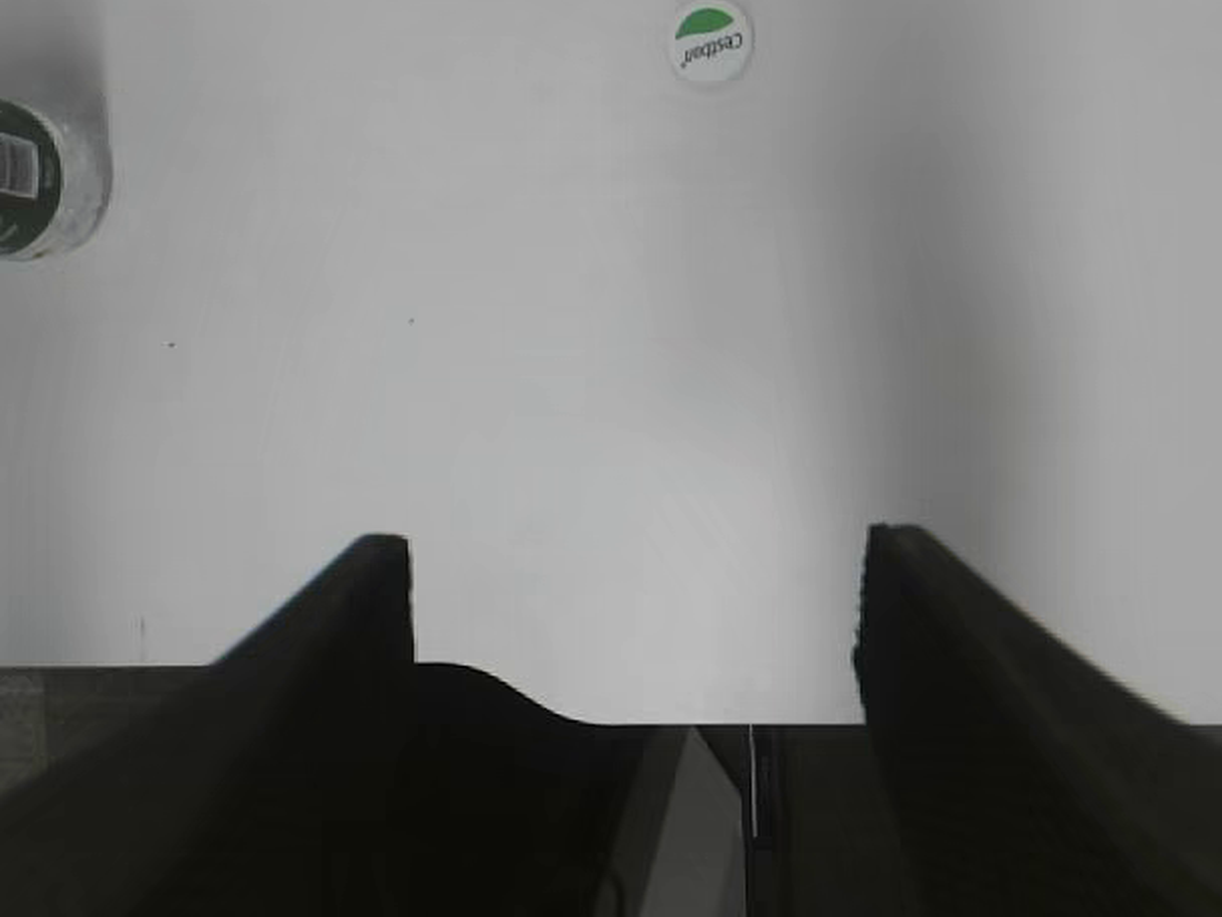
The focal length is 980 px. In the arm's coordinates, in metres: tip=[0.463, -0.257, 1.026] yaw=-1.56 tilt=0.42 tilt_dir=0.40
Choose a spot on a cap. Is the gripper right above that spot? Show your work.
Cap: pixel (712, 43)
Where the gripper would land: (736, 440)
Error right in the image ≈ -0.008 m
Error up in the image ≈ 0.142 m
Image right, in the arm's axes = (cos(yaw), sin(yaw)) = (cos(-1.56), sin(-1.56)) = (0.011, -1.000)
Image up, in the arm's axes = (-sin(yaw), cos(yaw)) = (1.000, 0.011)
Move = error right * image right + error up * image up = -0.008 * (0.011, -1.000) + 0.142 * (1.000, 0.011) = (0.142, 0.010) m
Goal = tip + move = (0.463, -0.257) + (0.142, 0.010) = (0.605, -0.247) m
Length of the move = sqrt(0.142^2 + 0.010^2) = 0.142 m
Lined up (within 0.02 m)? 0.142 >= 0.02, so no
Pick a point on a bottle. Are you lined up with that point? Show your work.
Bottle: pixel (47, 175)
Where the gripper would land: (736, 440)
Error right in the image ≈ -0.245 m
Error up in the image ≈ 0.097 m
Image right, in the arm's axes = (cos(yaw), sin(yaw)) = (cos(-1.56), sin(-1.56)) = (0.011, -1.000)
Image up, in the arm's axes = (-sin(yaw), cos(yaw)) = (1.000, 0.011)
Move = error right * image right + error up * image up = -0.245 * (0.011, -1.000) + 0.097 * (1.000, 0.011) = (0.094, 0.246) m
Goal = tip + move = (0.463, -0.257) + (0.094, 0.246) = (0.557, -0.011) m
Length of the move = sqrt(0.094^2 + 0.246^2) = 0.263 m
Lined up (within 0.02 m)? 0.263 >= 0.02, so no
